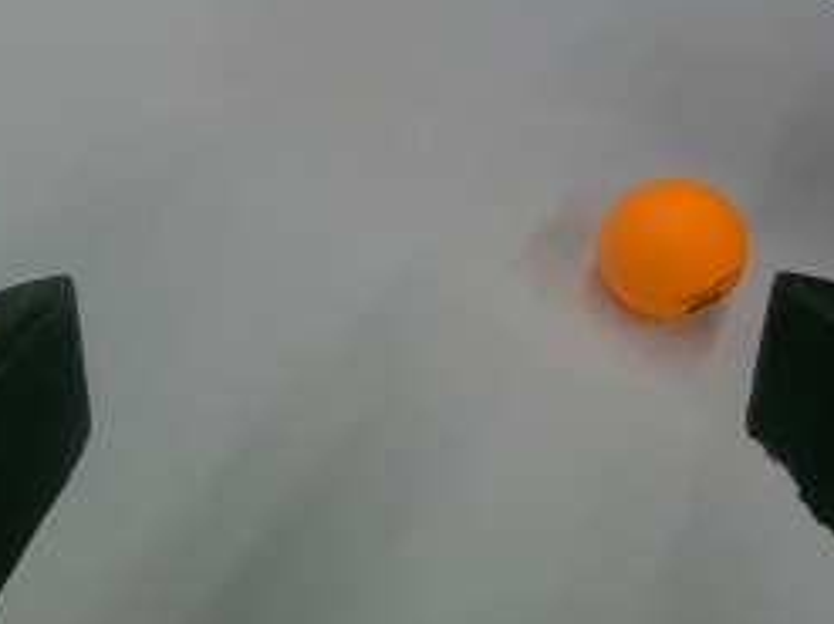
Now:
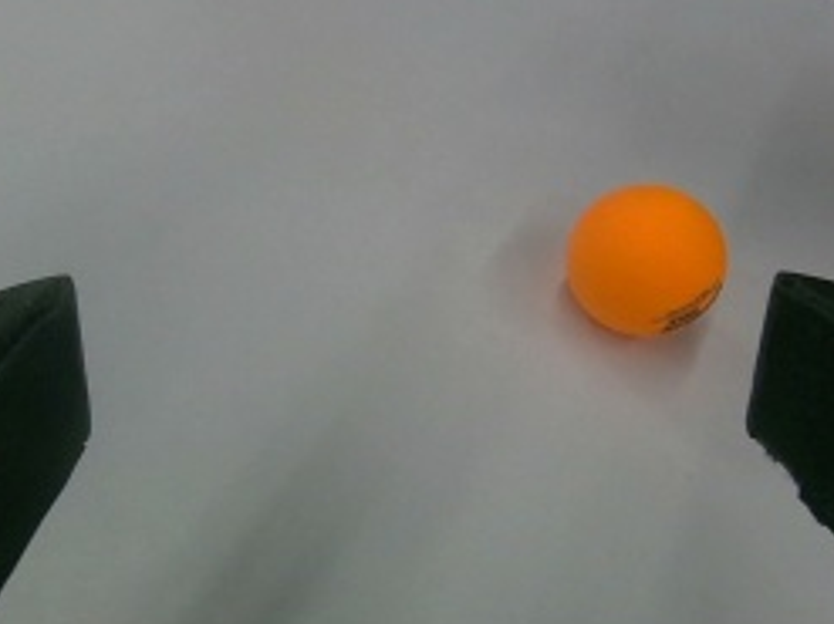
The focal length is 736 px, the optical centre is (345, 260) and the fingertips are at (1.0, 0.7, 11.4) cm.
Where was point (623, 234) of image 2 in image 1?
[650, 224]
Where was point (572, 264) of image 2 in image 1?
[601, 251]
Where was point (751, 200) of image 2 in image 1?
[768, 196]
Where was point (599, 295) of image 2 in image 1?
[626, 279]
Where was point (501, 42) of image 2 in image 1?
[527, 43]
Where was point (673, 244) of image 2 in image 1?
[698, 233]
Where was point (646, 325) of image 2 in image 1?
[671, 307]
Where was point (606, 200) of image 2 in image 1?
[634, 192]
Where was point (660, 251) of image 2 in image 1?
[685, 239]
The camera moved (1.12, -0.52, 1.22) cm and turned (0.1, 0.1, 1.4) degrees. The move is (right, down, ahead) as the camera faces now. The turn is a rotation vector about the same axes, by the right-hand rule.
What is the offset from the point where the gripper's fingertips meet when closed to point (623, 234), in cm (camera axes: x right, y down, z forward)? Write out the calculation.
Match in image 1: (650, 224)
Lens distortion: small
With the camera's turn undone = (650, 224) rotated by (-0.1, -0.1, -1.4) degrees = (648, 218)
Disparity in x = 648 - 623 = 25 px
Pixels from centre = 648 - 345 = 303 px
Depth = (focal length * move right - pixels from centre * move ahead) / disparity = (736 * 1.12 - 303 * 1.22) / 25 = (824.32 - 369.66) / 25 = 454.66 / 25 = 18.2 cm
Right of the camera = (x - centre x) * depth / focal length = (623 - 345) * 18.2 / 736 = 6.9 cm
Down from the camera = (y - centre y) * depth / focal length = (234 - 260) * 18.2 / 736 = -0.6 cm
From the fingertips = (right, down, depth) - fingertips = (6.9, -0.6, 18.2) - (1.0, 0.7, 11.4) = (5.9, -1.3, 6.8) cm
Is that point where the fingertips would close? no
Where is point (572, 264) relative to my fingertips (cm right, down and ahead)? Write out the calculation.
Match in image 1: (601, 251)
Lens distortion: small
With the camera's turn undone = (601, 251) rotated by (-0.1, -0.1, -1.4) degrees = (599, 246)
Disparity in x = 599 - 572 = 27 px
Pixels from centre = 599 - 345 = 254 px
Depth = (focal length * move right - pixels from centre * move ahead) / disparity = (736 * 1.12 - 254 * 1.22) / 27 = (824.32 - 309.88) / 27 = 514.44 / 27 = 19.1 cm
Right of the camera = (x - centre x) * depth / focal length = (572 - 345) * 19.1 / 736 = 5.9 cm
Down from the camera = (y - centre y) * depth / focal length = (264 - 260) * 19.1 / 736 = 0.1 cm
From the fingertips = (right, down, depth) - fingertips = (5.9, 0.1, 19.1) - (1.0, 0.7, 11.4) = (4.9, -0.6, 7.7) cm
Is that point where the fingertips would close? no
